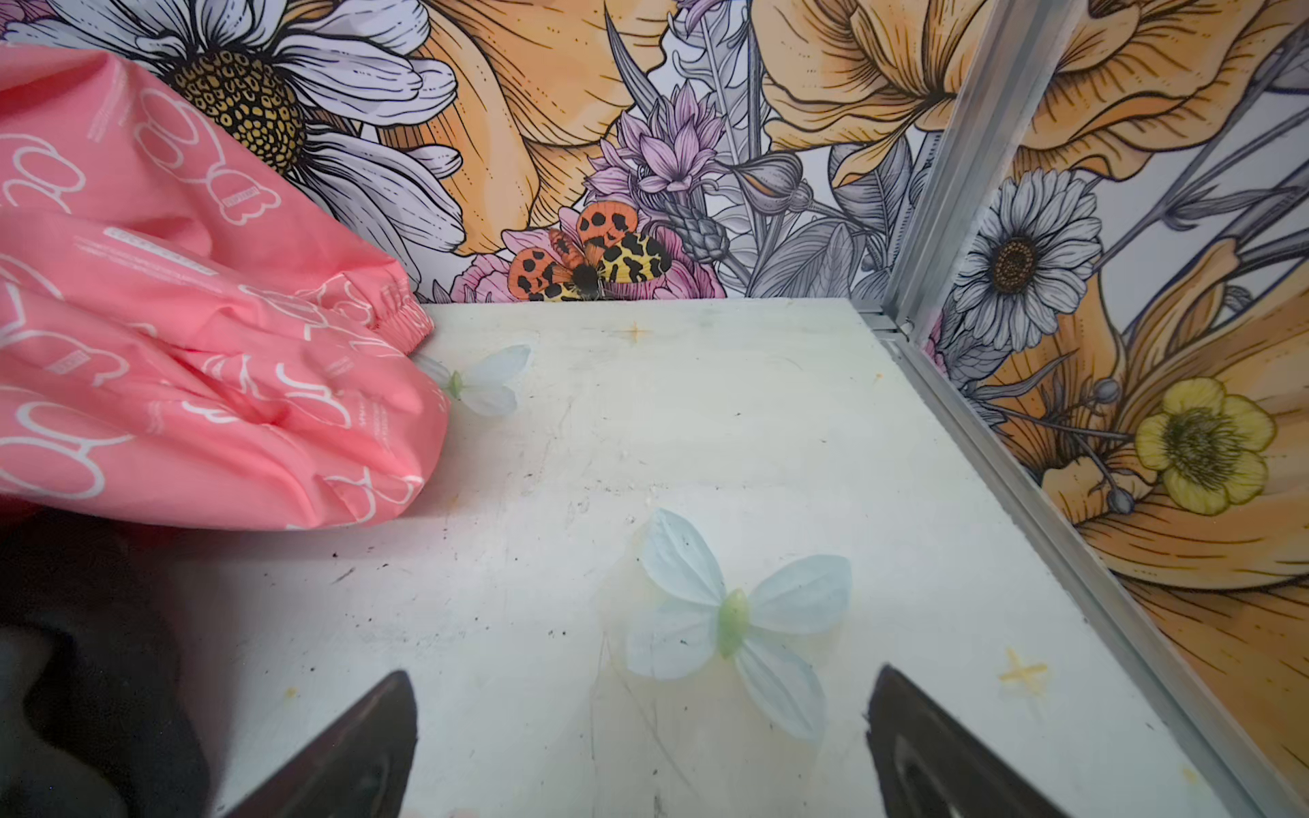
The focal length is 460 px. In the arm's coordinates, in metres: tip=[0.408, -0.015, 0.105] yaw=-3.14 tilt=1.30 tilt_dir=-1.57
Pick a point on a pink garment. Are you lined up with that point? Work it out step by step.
Pink garment: at (215, 393)
Spot straight below the gripper: (637, 808)
Gap right in the image ≈ -0.165 m
Gap up in the image ≈ 0.108 m
Image right, in the arm's axes = (cos(yaw), sin(yaw)) = (cos(-3.14), sin(-3.14)) = (-1.000, -0.002)
Image up, in the arm's axes = (-sin(yaw), cos(yaw)) = (0.002, -1.000)
Move = gap right × image right + gap up × image up = -0.165 × (-1.000, -0.002) + 0.108 × (0.002, -1.000) = (0.165, -0.108) m
Goal = tip + move = (0.408, -0.015) + (0.165, -0.108) = (0.573, -0.123) m
Length of the move = √(0.165² + (-0.108)²) = 0.197 m
Lined up (within 0.02 m)? 0.197 ≥ 0.02, so no
